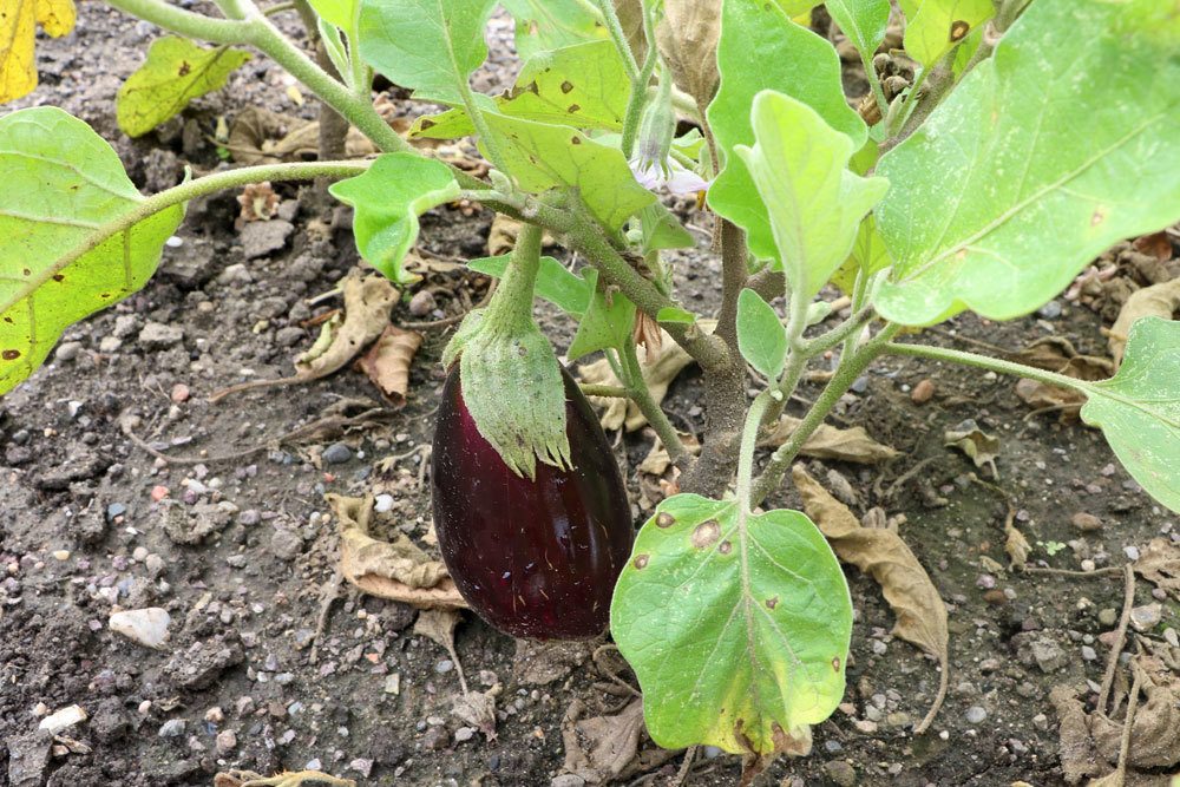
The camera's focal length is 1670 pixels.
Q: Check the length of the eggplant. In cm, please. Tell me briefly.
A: About 14.1 cm, I think.
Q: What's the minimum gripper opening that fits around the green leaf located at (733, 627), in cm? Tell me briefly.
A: It measures about 11.3 cm.
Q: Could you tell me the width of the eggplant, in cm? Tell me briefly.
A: 9.1 cm wide.
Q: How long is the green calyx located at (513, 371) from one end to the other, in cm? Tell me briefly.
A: Roughly 10.9 cm.
